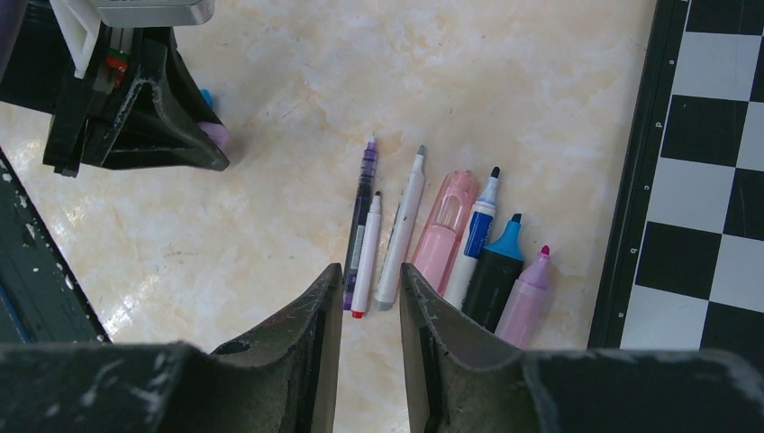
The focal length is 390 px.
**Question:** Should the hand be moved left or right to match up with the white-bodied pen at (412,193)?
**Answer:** right

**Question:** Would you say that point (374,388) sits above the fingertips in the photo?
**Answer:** no

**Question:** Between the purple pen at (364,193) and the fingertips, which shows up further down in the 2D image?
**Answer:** the fingertips

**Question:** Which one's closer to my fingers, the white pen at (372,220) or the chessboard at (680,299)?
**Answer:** the white pen

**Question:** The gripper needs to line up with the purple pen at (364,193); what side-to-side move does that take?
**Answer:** left 0.8 centimetres

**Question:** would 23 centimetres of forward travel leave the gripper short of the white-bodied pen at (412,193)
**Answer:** no

